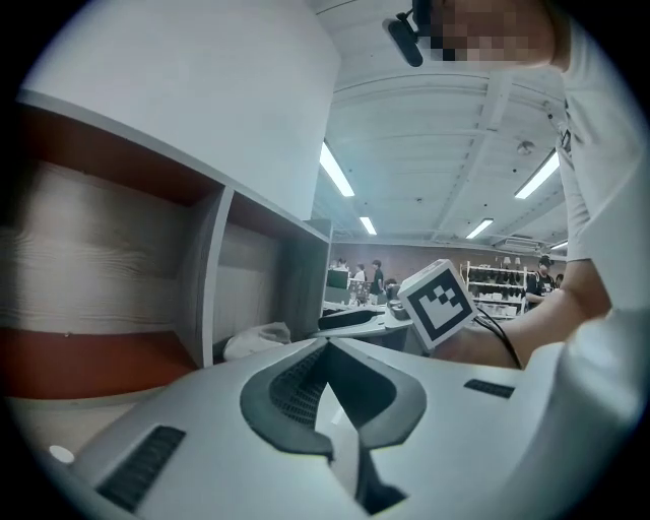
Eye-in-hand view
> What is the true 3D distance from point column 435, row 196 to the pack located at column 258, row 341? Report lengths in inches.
The direct distance between point column 435, row 196 and the pack located at column 258, row 341 works out to 132.5 inches.
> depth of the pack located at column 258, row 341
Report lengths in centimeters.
The depth of the pack located at column 258, row 341 is 24.4 centimeters.
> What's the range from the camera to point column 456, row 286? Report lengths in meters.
Relative to the camera, point column 456, row 286 sits at a depth of 0.117 meters.
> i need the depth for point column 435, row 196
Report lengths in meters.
Point column 435, row 196 lies at roughly 2.394 meters from the camera.
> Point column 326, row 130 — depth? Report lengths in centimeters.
Relative to the camera, point column 326, row 130 sits at a depth of 157.4 centimeters.
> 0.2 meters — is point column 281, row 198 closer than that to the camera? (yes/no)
No
